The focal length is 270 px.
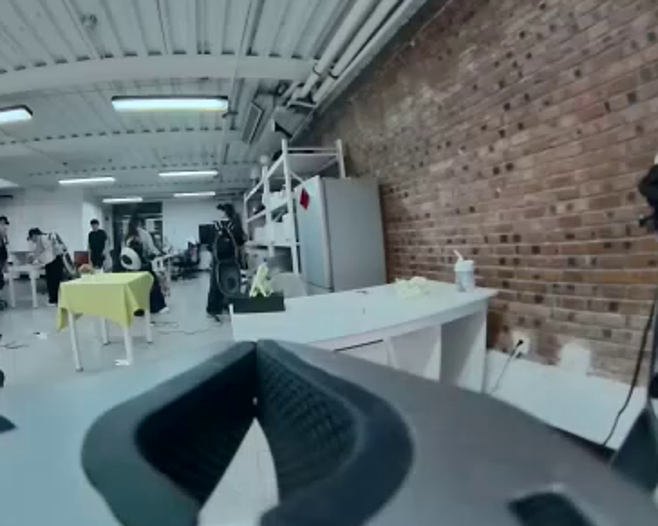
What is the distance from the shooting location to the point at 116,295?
179.5cm

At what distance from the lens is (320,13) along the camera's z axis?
1.728 m

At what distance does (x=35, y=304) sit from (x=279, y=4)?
570.9 centimetres

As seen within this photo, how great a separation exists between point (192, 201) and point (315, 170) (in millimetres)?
3015

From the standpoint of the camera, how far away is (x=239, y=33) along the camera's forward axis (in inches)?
69.88

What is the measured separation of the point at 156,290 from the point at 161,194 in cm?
188.0

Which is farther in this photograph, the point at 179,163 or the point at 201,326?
the point at 179,163

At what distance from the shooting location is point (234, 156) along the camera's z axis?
14.858 ft

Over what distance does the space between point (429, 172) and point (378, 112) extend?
0.757m

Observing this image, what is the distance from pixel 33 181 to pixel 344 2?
5774 millimetres

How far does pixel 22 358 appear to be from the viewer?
1.635 meters

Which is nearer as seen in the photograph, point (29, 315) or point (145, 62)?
point (145, 62)

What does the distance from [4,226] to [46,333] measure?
9.186 ft

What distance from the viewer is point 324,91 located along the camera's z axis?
235.9cm

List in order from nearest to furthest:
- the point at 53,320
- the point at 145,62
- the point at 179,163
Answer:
the point at 145,62 < the point at 53,320 < the point at 179,163

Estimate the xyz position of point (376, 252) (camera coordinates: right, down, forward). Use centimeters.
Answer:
(38.1, -8.1, 223.3)

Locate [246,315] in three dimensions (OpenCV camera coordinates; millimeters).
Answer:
(-364, 248, 1222)

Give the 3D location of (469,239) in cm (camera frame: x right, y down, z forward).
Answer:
(83.7, -11.6, 162.4)

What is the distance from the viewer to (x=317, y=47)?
2190mm

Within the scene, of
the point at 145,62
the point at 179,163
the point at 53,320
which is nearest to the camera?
the point at 145,62

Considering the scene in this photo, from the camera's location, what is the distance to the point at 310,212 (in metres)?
2.168

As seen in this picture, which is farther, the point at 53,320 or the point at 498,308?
the point at 53,320

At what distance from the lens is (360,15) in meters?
1.393
